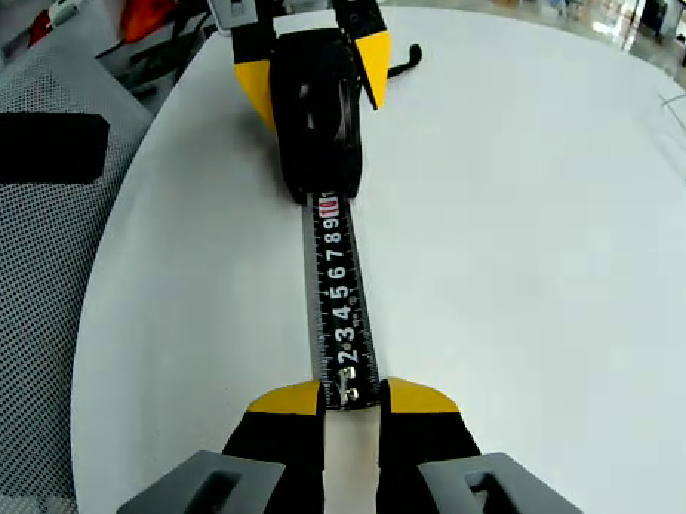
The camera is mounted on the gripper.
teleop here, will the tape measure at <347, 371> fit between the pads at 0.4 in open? no
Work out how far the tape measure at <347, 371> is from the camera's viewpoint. approx. 11.8 cm
